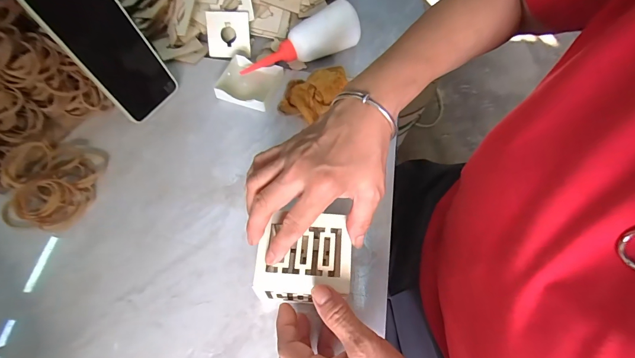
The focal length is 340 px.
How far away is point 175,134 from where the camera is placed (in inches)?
17.22

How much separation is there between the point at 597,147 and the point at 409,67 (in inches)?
5.33

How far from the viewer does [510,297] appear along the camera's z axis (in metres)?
0.197

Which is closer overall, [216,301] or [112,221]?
[216,301]

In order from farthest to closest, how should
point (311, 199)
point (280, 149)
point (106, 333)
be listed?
point (106, 333) → point (280, 149) → point (311, 199)

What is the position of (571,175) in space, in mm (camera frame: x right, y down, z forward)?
(141, -2, 186)

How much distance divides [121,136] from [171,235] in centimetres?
16.1

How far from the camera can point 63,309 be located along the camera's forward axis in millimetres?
330

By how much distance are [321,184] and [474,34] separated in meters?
0.181

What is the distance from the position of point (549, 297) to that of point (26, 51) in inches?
21.59

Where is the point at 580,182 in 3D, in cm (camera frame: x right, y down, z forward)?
(14.2, 0.2, 18.2)

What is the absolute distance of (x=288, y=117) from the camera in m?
0.434

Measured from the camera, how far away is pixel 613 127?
0.175m

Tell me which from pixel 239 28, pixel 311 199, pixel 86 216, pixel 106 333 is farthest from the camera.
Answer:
pixel 239 28

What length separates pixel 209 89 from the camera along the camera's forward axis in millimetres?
476

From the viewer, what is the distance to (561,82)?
210 mm

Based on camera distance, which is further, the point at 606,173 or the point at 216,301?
the point at 216,301

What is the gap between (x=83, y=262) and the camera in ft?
1.153

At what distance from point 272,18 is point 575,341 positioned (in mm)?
540

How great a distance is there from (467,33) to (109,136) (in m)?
0.424

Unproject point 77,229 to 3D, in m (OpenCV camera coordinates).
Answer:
(-0.262, 0.055, 0.368)

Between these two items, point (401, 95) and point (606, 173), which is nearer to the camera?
point (606, 173)

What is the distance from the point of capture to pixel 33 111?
0.407 m
